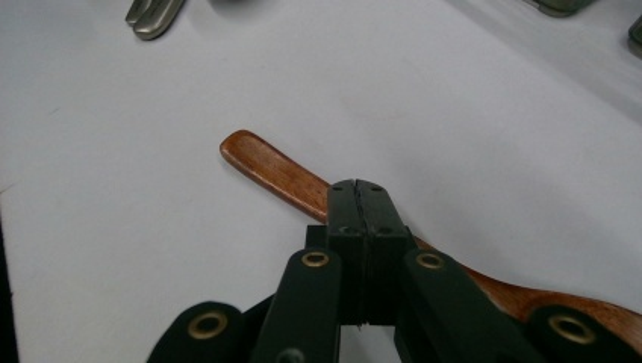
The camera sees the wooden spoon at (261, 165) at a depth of 12.7 cm.
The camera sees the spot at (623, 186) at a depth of 11.8 cm.
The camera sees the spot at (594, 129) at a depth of 13.0 cm.
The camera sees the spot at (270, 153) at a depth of 13.2 cm.
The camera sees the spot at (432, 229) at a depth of 11.7 cm.
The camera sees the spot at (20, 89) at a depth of 17.6 cm.
